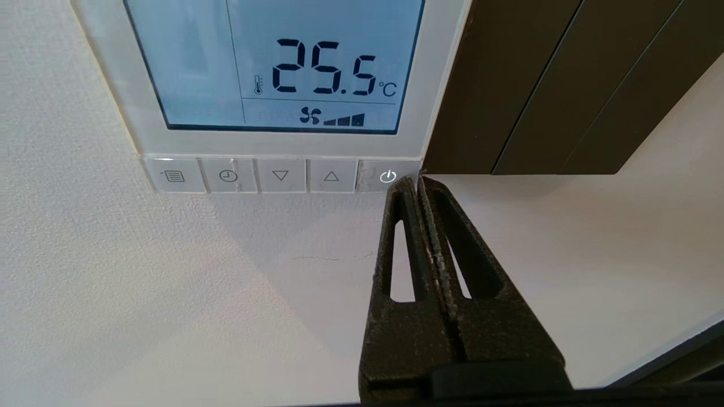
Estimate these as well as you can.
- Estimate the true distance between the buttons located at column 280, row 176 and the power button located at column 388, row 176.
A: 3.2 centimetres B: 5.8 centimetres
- A
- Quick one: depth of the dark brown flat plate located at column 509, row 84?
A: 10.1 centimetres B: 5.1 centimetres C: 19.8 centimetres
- A
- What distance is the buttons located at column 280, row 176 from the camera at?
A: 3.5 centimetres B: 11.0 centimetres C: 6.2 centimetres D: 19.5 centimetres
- B
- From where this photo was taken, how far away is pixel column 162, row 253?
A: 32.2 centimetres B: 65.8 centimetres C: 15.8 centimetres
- C
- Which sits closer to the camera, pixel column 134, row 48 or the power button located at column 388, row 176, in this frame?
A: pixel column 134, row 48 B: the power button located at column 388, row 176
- A
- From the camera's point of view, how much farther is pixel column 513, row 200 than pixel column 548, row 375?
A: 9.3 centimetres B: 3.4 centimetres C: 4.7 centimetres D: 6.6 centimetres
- A
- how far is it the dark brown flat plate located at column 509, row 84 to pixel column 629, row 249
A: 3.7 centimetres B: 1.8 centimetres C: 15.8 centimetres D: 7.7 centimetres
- C
